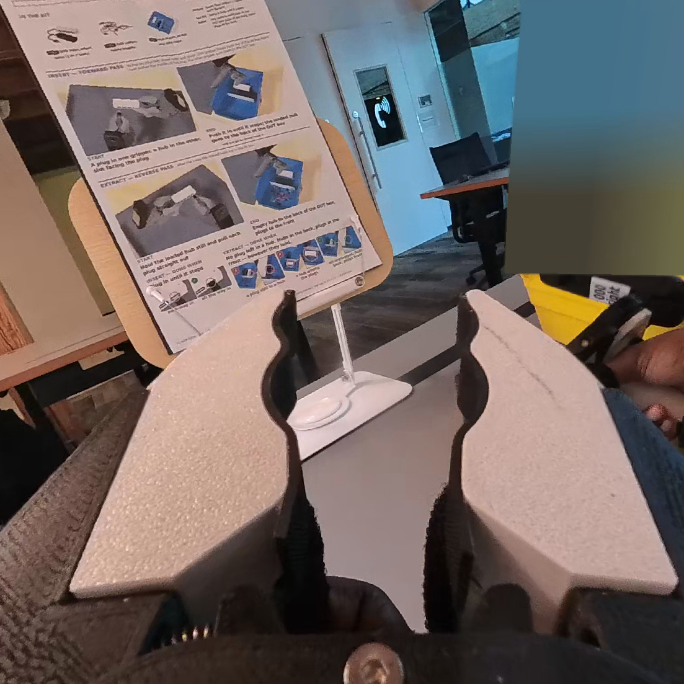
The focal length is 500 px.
From the lens, the instruction sheet at (177, 130) is about 58.6 cm away.
The actual distance between point (333, 363) and the instruction sheet at (177, 130) is close to 249.1 cm.
Between point (579, 420) and point (167, 86), the one that comes first in depth is point (579, 420).
Point (60, 102) has a depth from the camera of 54.6 cm.
